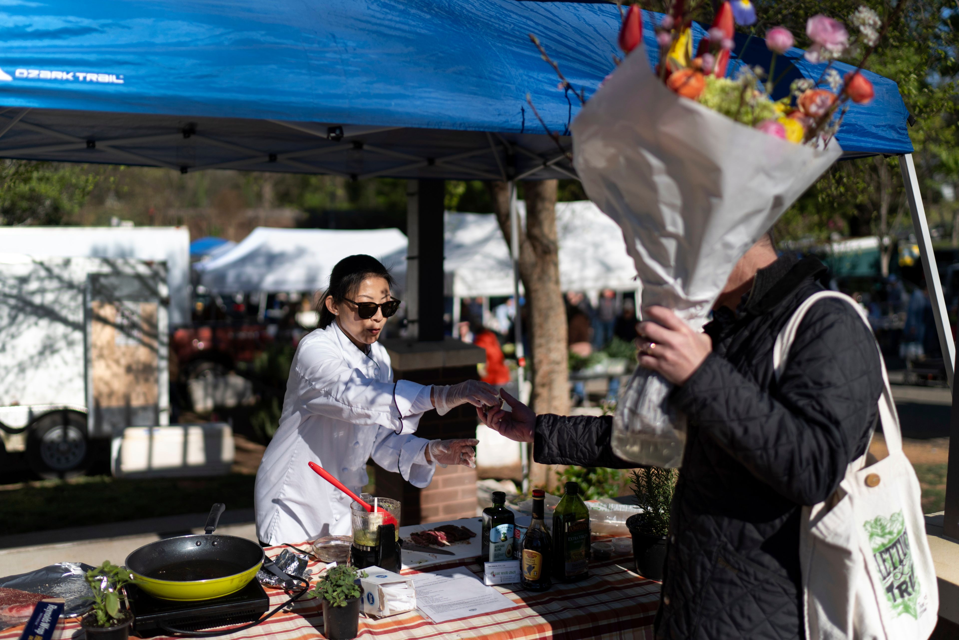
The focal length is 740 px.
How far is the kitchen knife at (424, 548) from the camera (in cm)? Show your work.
Opposite edges: (401, 545), (454, 553)
Real span across the line of sight ~ 19.6 cm
Span in pixels = sqrt((454 - 401)**2 + (553 - 545)**2) = 54 px
Depth = focal length * real span / span in pixels = 740 * 19.6 / 54 = 268.6 cm
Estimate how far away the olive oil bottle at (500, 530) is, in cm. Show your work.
Opposite edges: (499, 491), (496, 561)
Real span across the line of sight ~ 23.3 cm
Span in pixels = sqrt((499 - 496)**2 + (561 - 491)**2) = 70 px
Depth = focal length * real span / span in pixels = 740 * 23.3 / 70 = 246.3 cm
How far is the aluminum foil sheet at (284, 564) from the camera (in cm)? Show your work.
Opposite edges: (270, 585), (301, 556)
Real span across the line of sight ~ 13.9 cm
Span in pixels = sqrt((301 - 270)**2 + (585 - 556)**2) = 42 px
Depth = focal length * real span / span in pixels = 740 * 13.9 / 42 = 244.9 cm
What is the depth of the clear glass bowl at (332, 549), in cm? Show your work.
Opposite edges: (312, 546), (351, 546)
Real span across the line of sight ~ 13.5 cm
Span in pixels = 351 - 312 = 39 px
Depth = focal length * real span / span in pixels = 740 * 13.5 / 39 = 256.2 cm
